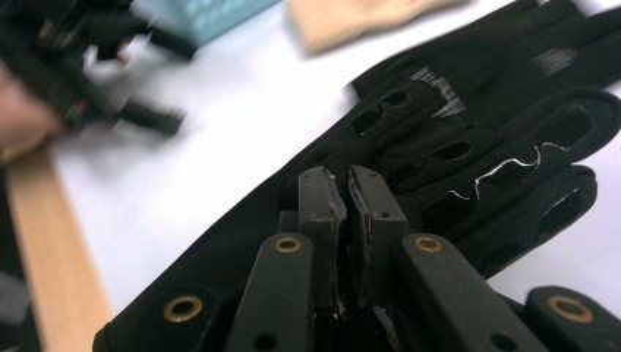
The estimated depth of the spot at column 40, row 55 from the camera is 20.6 centimeters.
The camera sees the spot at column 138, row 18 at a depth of 26.9 centimeters.
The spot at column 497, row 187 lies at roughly 11.9 centimeters from the camera.
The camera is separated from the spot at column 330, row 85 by 25.7 centimeters.
